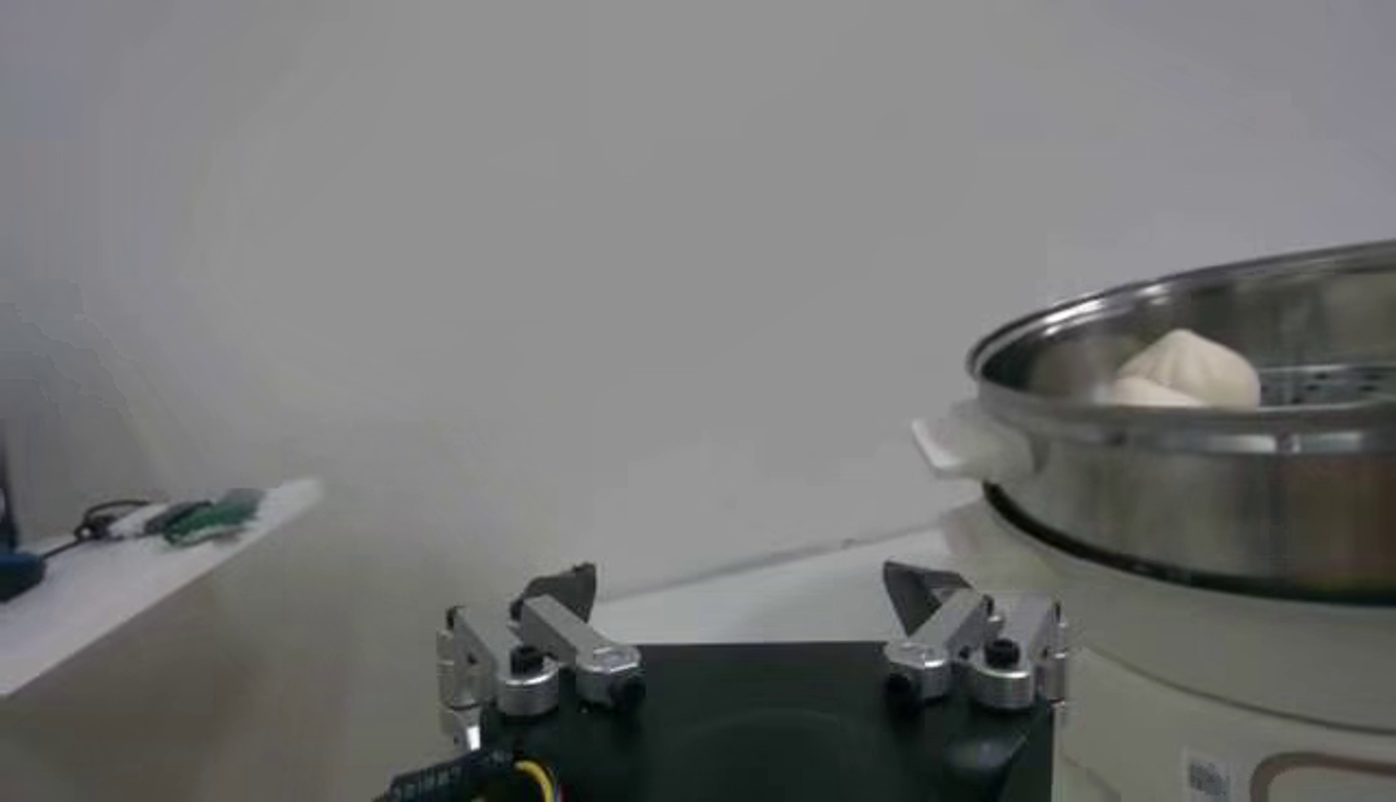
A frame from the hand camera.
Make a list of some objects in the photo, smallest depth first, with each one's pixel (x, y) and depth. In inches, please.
- metal steamer pot: [1294, 497], 9.4 in
- white electric cooker: [1224, 576], 10.3 in
- white steamed bun: [1124, 391], 15.5 in
- dark blue object: [20, 572], 17.8 in
- green object: [227, 515], 19.4 in
- black cable: [94, 521], 21.8 in

